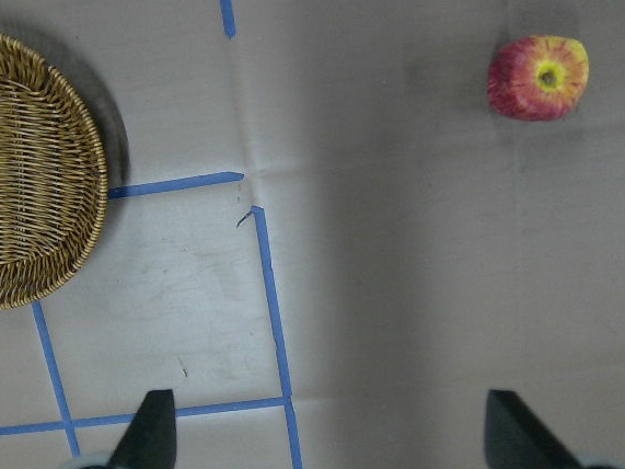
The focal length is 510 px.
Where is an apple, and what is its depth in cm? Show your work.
Position in the image: (539, 73)
Endpoints: (537, 35), (537, 119)
Span in the image = 119 − 35 = 84 px
Physical span ≈ 6.3 cm
Distance from the camera = focal length × physical span ÷ span in the image = 510 × 6.3 ÷ 84 = 38.2 cm
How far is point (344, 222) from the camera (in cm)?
48.2
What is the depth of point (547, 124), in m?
0.45
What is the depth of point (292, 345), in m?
0.52
